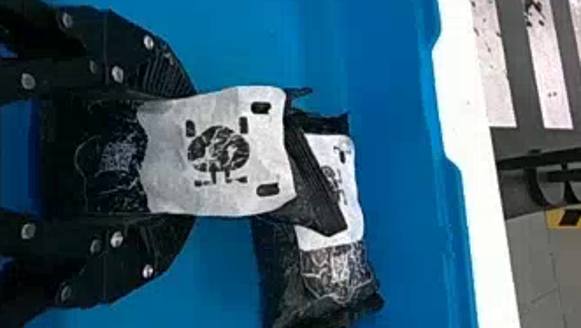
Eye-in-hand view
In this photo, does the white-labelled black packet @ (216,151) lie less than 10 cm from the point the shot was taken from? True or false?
False.
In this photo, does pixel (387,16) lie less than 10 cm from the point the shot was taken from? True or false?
False.
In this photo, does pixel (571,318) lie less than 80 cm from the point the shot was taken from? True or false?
False.
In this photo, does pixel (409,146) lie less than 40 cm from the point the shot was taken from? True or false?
True.
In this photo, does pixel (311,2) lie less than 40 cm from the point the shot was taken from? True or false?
True.
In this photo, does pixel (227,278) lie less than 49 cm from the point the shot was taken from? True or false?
True.
